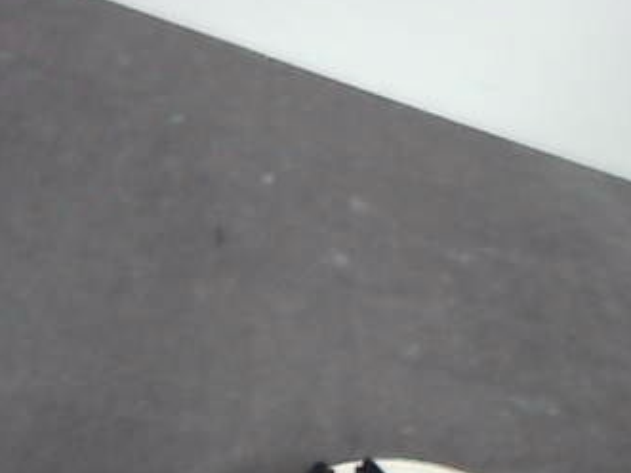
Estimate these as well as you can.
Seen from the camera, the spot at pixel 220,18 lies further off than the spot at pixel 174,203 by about 20.2 cm.
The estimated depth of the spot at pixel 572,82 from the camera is 76.1 cm.
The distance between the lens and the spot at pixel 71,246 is 45.1 cm.
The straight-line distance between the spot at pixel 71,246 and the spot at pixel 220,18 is 32.8 cm.
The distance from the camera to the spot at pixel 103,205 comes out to 49.0 cm.
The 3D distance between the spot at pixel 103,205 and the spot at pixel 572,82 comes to 45.4 cm.
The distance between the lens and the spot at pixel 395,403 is 44.3 cm.
